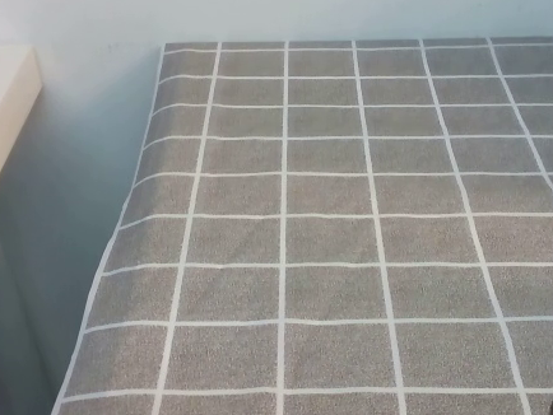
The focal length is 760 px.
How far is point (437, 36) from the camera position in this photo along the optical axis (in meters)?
0.583

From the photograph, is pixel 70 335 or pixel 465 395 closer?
pixel 465 395

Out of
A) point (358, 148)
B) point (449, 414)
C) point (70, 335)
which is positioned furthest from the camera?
point (70, 335)

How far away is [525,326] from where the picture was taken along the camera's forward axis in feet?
1.106

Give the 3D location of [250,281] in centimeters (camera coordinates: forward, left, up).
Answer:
(36.9, 1.3, -3.6)

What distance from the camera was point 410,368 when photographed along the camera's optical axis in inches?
12.62

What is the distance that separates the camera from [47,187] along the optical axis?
2.217ft

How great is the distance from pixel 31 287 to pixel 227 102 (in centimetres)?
33.9

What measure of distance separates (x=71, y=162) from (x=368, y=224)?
0.343m

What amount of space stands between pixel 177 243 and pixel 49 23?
274mm

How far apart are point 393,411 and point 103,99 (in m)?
0.407

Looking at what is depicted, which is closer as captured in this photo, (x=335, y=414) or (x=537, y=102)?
(x=335, y=414)

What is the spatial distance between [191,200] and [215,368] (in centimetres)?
12.7

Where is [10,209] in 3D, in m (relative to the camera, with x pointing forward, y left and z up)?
(0.691, 0.234, -0.002)

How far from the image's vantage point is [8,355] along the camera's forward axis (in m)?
0.730

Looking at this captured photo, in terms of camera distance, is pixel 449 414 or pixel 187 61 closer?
pixel 449 414

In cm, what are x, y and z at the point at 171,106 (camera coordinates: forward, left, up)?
(51.5, 6.9, 6.7)

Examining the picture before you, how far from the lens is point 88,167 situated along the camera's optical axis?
2.173 ft

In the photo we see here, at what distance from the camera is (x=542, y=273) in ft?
1.199

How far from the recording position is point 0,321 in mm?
708

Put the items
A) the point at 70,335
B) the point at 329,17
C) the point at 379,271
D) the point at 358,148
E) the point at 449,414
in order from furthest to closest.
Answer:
the point at 70,335 > the point at 329,17 > the point at 358,148 > the point at 379,271 > the point at 449,414

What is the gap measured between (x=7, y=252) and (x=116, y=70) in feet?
0.729

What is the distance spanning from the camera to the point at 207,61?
0.566 m
